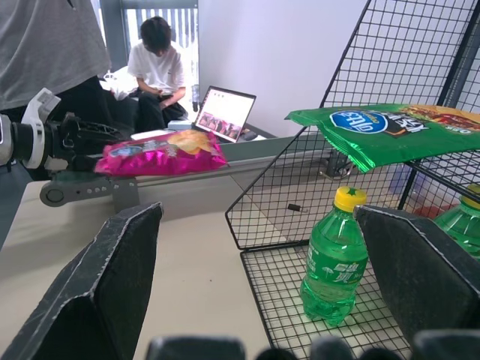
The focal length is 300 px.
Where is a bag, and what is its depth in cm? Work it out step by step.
Position in the image: (161, 154)
Edges: (96, 164), (219, 147)
Size in pixels = sqrt((219 - 96)^2 + (164 - 147)^2) = 124 px
Physical size: about 19.6 cm
Depth = focal length * physical size / size in pixels = 300 * 19.6 / 124 = 47.4 cm
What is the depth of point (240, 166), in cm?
54.7
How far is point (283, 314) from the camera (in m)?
0.337
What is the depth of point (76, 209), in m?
0.500
